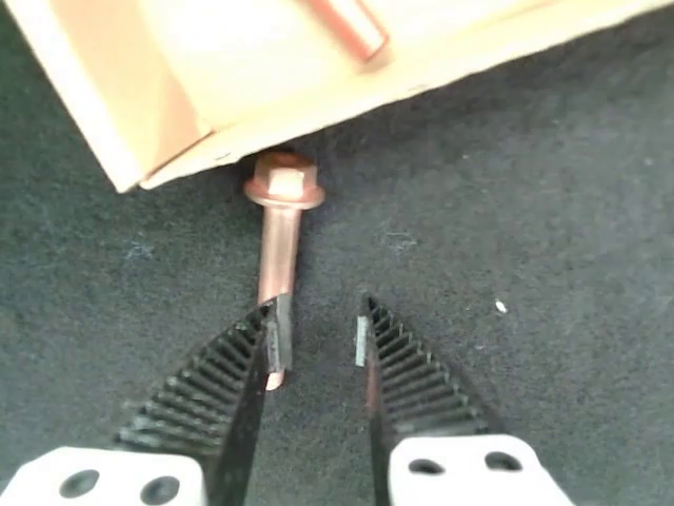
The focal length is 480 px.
Q1. Could you estimate how far the copper bolt seen at (279,254) is from the camera in inches? Leave out the unit.
A1. 5

Q2. Looking at this photo, what's the depth of pixel (394,292) in inches? Leave out the unit.
A2. 5

Q3. depth from camera for pixel (110,387)
In inches, please. Leave out the unit.
A3. 6

Q4. Pixel (279,295) is how far from the camera in inches? Leave out the unit.
A4. 5

Q5. what is distance between pixel (323,368) and pixel (529,116)
In inches, please. Leave out the unit.
A5. 4

